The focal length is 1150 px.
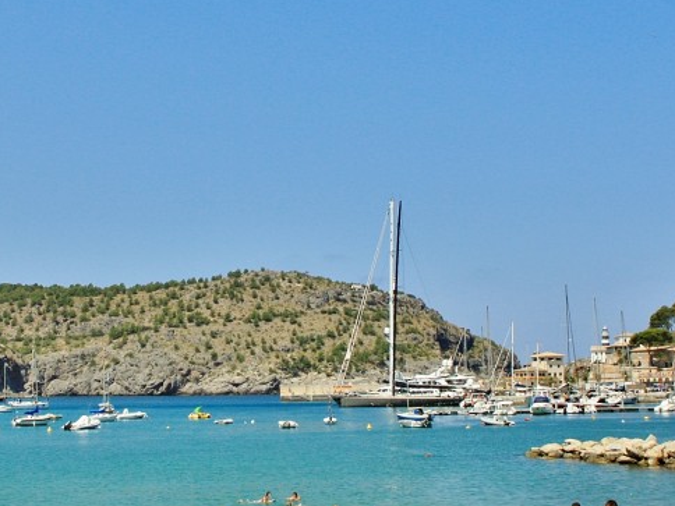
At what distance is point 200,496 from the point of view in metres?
38.8

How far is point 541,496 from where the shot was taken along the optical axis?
3776 cm

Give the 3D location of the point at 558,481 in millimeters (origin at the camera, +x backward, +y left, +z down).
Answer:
(-42971, -7980, 8321)

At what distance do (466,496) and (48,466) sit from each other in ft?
78.7

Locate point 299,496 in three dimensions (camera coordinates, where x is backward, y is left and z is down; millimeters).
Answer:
(-37976, 1292, 8016)

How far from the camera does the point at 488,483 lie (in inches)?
1687

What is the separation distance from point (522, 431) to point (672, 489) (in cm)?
4047

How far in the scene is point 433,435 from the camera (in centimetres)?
7579

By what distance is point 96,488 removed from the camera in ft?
139

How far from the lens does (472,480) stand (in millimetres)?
44185

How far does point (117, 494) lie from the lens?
40.0 m

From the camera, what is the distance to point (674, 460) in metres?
48.7

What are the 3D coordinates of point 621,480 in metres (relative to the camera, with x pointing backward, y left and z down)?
(-43.53, -10.34, 8.34)

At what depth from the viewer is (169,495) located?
39.5 m

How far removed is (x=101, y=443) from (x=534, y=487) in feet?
129
